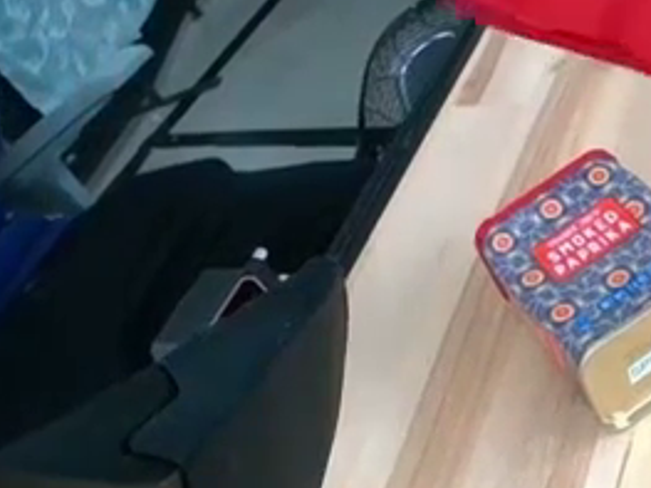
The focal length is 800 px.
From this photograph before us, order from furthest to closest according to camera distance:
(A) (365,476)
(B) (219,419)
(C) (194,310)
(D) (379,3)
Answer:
(D) (379,3) → (C) (194,310) → (A) (365,476) → (B) (219,419)

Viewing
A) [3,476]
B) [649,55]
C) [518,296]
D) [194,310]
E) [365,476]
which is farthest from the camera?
[194,310]

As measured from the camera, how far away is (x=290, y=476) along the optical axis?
8.8 centimetres

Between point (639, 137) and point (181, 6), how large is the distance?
9.231 feet

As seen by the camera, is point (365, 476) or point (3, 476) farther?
point (365, 476)

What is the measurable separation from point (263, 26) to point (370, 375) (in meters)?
2.540

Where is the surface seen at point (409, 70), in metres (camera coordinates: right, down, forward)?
(0.129, -0.264, 1.210)

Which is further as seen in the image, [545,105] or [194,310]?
[545,105]

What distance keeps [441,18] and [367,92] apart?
0.184 m

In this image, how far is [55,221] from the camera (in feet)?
2.888

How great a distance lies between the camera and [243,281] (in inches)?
13.49

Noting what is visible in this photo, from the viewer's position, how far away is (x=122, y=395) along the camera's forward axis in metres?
0.075

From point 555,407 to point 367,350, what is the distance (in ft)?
0.298

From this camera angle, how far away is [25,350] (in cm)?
75.9

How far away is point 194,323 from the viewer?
0.334 m

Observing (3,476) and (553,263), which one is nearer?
(3,476)

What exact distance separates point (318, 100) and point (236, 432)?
2205mm

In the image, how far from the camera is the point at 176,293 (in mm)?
713

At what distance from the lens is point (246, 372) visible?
78 mm

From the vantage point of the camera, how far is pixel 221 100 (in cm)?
248.5

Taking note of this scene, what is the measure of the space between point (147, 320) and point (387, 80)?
659mm

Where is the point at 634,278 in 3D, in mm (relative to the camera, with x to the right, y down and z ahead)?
(103, 12, 258)

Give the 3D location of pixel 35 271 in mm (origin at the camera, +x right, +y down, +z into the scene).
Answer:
(-273, 23, 843)
